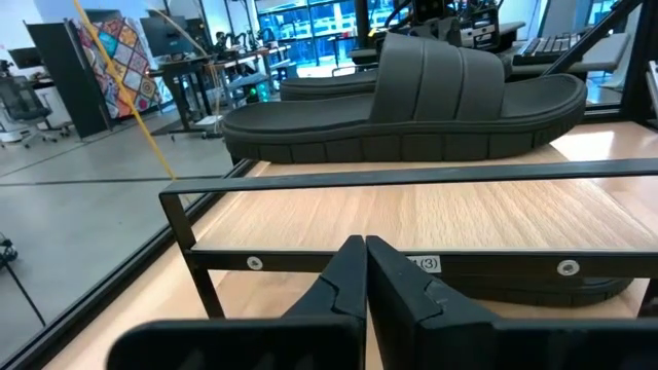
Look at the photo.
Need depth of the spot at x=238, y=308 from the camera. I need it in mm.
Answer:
The spot at x=238, y=308 sits about 325 millimeters away.
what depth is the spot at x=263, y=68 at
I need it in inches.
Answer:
The spot at x=263, y=68 sits about 203.7 inches away.
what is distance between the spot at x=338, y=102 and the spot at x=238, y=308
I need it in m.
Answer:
They're about 0.219 meters apart.
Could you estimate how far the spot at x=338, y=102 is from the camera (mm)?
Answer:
About 287 millimeters from the camera.
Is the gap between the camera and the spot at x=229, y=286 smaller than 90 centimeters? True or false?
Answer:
true
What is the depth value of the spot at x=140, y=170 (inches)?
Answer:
About 141.1 inches from the camera.
